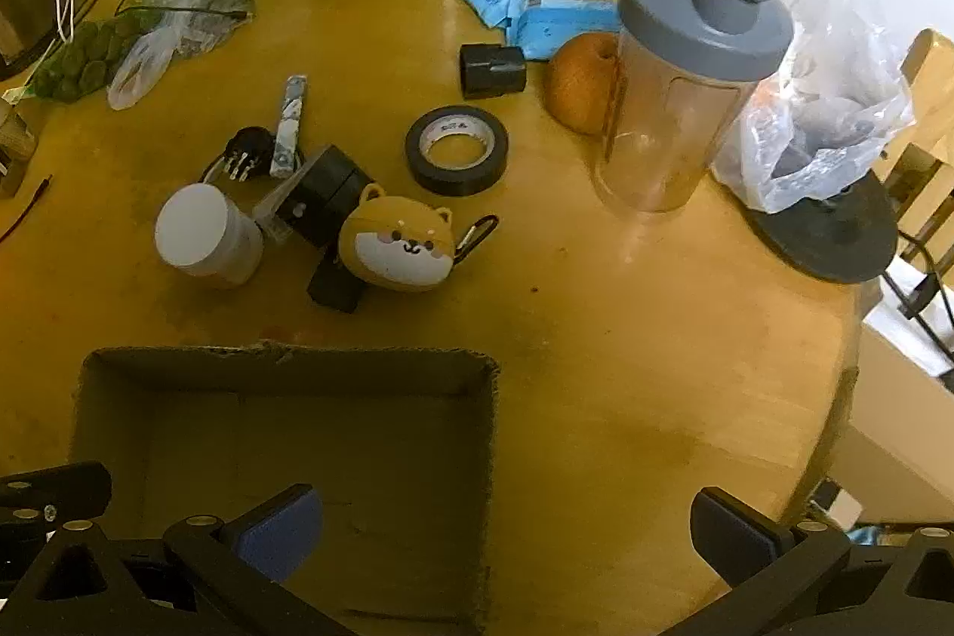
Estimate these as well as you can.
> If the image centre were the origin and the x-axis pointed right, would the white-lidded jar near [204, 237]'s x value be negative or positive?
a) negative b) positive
a
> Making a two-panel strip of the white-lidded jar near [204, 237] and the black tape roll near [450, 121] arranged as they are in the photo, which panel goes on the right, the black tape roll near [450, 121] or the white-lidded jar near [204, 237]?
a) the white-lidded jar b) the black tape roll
b
